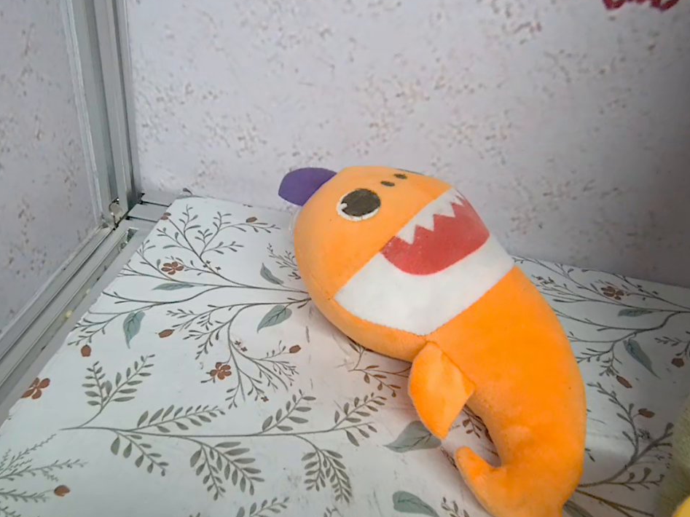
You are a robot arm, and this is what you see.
Find the depth of pixel <240, 477>. [cm] Round it.
22 centimetres
Find the depth of pixel <645, 308>. [cm] Round it.
40 centimetres
Figure out whether pixel <79, 144> or pixel <38, 464> is nearer the camera.
pixel <38, 464>
What distance separates pixel <603, 45> from the camera in cm? Round it.
39 centimetres
10 centimetres — is pixel <191, 366> closer than that to the camera?
no
Kindly provide the distance between pixel <269, 76> and pixel <79, 144>. [cm] Round it.
17 centimetres
